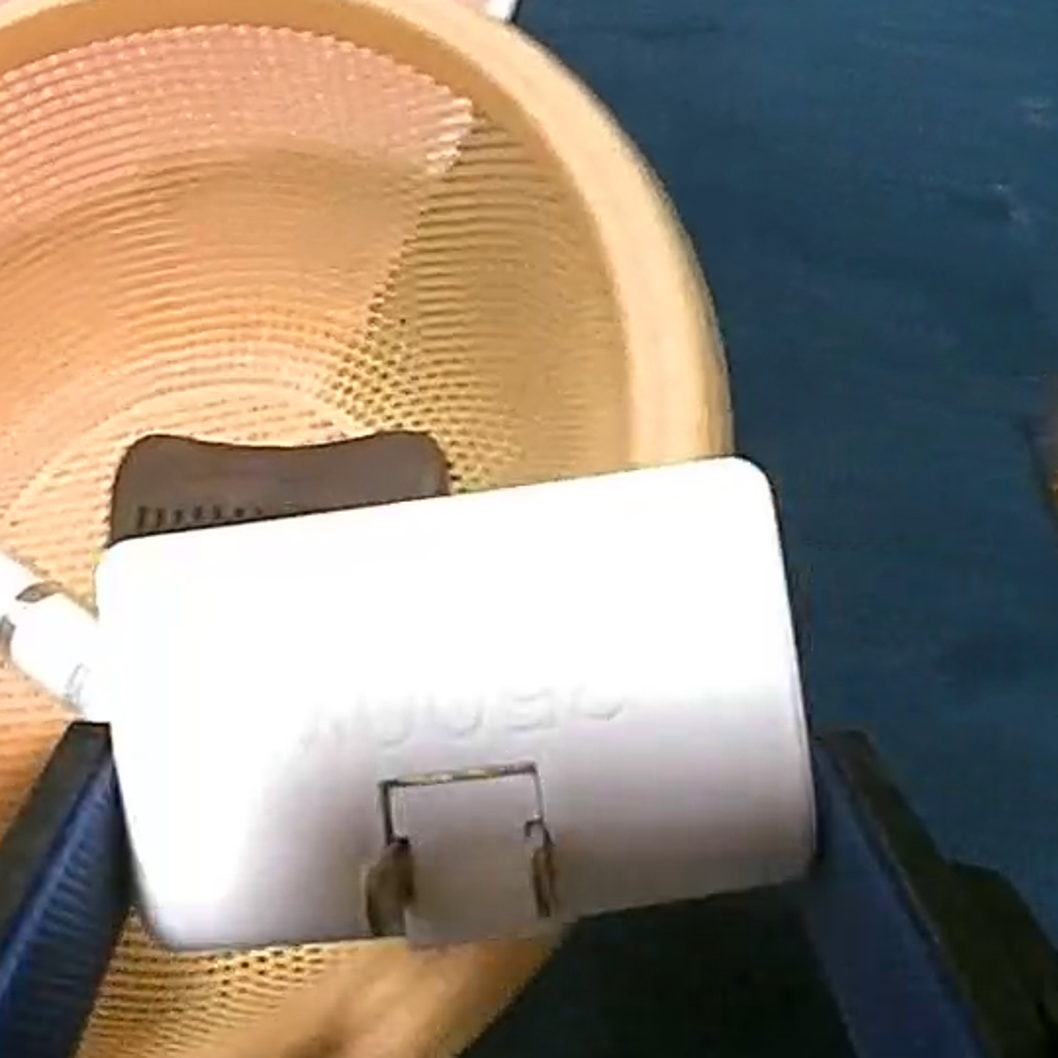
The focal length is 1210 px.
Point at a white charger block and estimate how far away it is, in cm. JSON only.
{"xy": [484, 716], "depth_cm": 10.6}
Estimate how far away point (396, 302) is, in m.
0.317
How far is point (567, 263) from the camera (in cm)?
23.1
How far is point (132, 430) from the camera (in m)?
0.341
